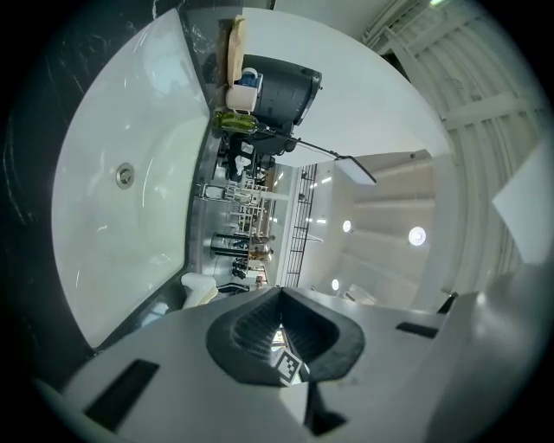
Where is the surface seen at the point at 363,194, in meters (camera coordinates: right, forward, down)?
(4.311, 5.964, -1.475)

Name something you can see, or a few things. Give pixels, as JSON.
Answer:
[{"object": "sink", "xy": [131, 182]}]

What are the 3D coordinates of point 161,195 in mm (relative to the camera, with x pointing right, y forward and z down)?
(-225, 197, -52)

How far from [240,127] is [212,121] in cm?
9.6

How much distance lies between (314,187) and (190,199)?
6942 millimetres

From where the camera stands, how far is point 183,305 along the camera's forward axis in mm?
269

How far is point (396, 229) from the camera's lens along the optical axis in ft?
13.820

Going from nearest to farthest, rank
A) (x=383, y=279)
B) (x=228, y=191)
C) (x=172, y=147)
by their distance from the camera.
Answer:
(x=172, y=147) < (x=228, y=191) < (x=383, y=279)

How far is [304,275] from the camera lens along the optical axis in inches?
275.09

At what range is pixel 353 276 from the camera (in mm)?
5757

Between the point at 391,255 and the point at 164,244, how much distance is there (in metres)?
6.284

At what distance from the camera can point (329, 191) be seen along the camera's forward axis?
660.2 cm

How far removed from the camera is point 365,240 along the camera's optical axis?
5563mm

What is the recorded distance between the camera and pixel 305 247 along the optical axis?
6937mm

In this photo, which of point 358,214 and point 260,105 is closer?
point 260,105

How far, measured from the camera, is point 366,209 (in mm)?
5749

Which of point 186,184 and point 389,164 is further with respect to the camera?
point 389,164

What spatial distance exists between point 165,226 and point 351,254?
24.177 ft
